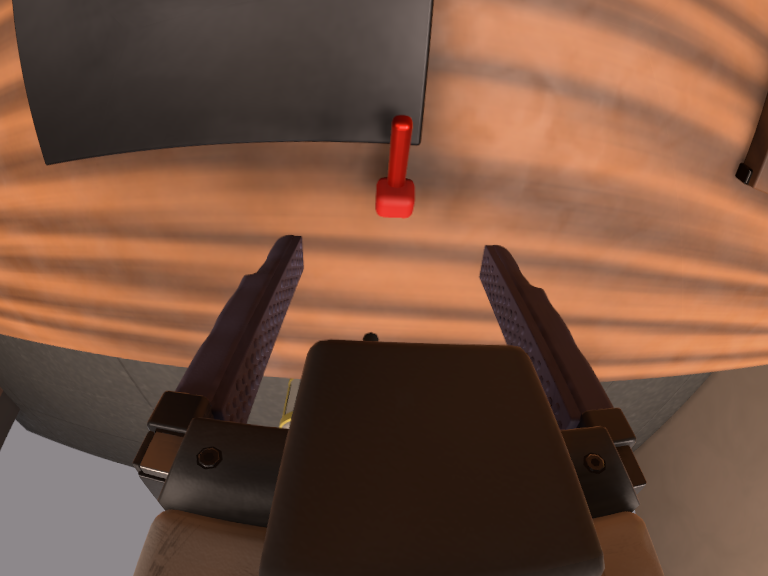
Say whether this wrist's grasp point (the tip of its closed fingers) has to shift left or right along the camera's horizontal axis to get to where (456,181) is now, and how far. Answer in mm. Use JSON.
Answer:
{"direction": "right", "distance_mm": 33}

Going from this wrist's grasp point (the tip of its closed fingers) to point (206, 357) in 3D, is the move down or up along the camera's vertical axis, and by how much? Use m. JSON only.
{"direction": "down", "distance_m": 0.032}

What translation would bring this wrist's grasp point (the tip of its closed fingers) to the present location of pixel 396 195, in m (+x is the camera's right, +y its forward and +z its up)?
(0.001, -0.002, 0.027)

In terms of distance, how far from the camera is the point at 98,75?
0.417 ft

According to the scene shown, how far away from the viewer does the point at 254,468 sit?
0.054 meters

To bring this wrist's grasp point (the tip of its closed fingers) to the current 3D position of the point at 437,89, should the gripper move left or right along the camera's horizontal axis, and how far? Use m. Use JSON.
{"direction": "right", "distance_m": 0.021}

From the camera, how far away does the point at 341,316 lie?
0.255 meters

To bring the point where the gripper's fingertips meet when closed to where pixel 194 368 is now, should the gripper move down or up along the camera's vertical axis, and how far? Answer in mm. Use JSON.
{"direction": "down", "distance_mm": 35}

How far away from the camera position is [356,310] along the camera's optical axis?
25.1cm

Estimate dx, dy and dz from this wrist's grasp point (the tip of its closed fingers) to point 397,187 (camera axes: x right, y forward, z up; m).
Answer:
(0.002, -0.001, 0.031)

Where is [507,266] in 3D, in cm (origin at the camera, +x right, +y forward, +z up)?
(4.9, 14.5, 0.9)

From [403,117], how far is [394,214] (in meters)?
0.051

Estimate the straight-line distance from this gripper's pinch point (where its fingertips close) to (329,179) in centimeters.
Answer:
5.7

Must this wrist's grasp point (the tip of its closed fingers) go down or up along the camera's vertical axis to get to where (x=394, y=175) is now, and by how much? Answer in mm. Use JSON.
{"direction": "up", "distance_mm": 34}

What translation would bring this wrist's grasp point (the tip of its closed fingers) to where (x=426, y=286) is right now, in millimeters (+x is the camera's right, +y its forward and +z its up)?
(22, 69, -13)

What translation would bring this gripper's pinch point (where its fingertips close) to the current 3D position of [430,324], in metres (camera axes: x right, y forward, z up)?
(0.028, 0.091, -0.039)

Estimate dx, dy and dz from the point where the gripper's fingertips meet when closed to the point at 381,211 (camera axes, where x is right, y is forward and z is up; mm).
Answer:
(-5, 4, 21)

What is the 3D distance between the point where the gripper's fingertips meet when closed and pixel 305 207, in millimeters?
64
